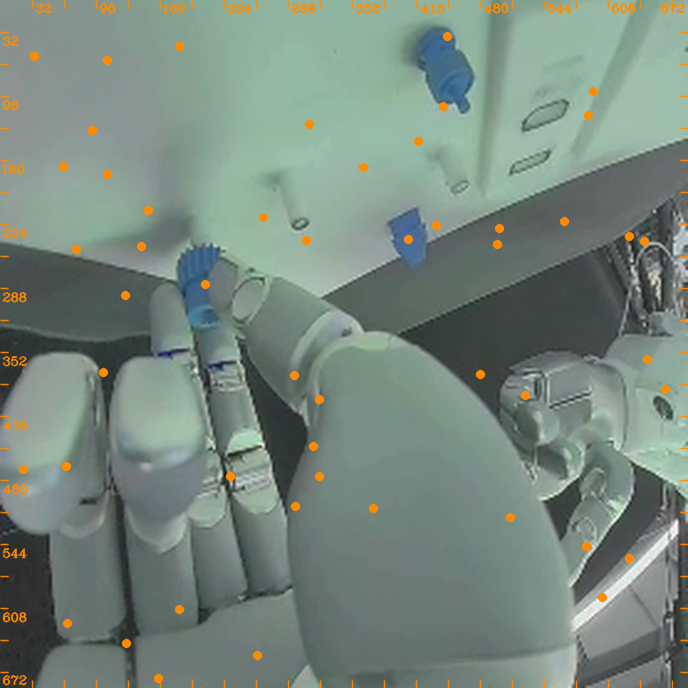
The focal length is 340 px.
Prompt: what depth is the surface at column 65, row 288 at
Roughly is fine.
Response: ~5 in.

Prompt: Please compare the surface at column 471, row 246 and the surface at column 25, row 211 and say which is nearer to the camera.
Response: The surface at column 25, row 211.

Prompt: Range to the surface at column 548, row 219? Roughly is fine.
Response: ~12 in.

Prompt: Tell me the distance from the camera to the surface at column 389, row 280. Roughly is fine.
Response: ~13 in.

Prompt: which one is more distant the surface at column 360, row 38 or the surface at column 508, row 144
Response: The surface at column 508, row 144.

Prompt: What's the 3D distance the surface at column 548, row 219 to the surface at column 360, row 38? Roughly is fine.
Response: ~11 in.

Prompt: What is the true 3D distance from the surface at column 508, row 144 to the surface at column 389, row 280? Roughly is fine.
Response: ~7 in.

